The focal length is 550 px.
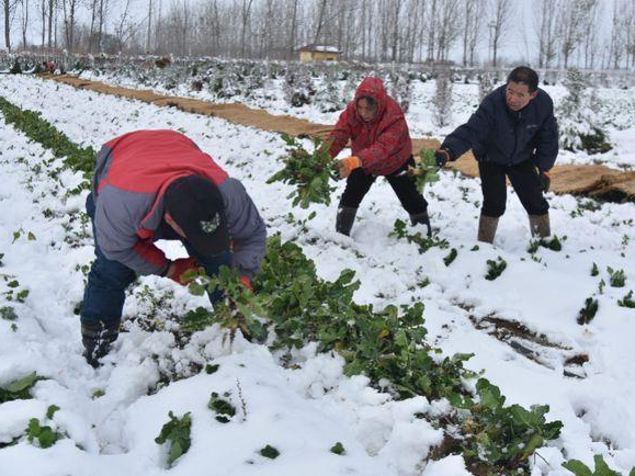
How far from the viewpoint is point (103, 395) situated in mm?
3034

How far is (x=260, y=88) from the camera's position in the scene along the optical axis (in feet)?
69.9

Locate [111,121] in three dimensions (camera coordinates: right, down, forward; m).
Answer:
(-4.82, -2.73, 12.97)

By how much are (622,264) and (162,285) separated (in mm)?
3793

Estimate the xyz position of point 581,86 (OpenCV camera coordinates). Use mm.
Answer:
(5953, -3421, 12315)

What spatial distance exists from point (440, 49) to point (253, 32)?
22799 mm

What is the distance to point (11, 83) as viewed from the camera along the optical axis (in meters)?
25.3

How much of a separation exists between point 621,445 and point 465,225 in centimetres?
321

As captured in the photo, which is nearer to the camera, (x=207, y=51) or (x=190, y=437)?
(x=190, y=437)

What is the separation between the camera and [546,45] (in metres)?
50.0

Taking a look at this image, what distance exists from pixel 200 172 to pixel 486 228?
10.7 feet

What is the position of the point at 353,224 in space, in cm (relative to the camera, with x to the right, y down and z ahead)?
(38, -14, 573)

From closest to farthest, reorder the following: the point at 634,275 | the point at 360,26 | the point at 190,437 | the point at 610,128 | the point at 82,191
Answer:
1. the point at 190,437
2. the point at 634,275
3. the point at 82,191
4. the point at 610,128
5. the point at 360,26

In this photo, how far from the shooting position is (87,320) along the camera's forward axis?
3.16 meters

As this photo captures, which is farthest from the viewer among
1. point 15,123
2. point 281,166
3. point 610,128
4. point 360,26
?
point 360,26

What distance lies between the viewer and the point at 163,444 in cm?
250

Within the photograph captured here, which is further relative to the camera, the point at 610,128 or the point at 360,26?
the point at 360,26

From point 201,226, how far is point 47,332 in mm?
1895

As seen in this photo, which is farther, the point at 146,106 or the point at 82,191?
the point at 146,106

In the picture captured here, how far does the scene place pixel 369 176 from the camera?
504cm

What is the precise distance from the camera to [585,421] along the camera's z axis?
289 cm

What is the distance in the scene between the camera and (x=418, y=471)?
8.00 ft

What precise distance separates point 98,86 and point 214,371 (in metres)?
21.9
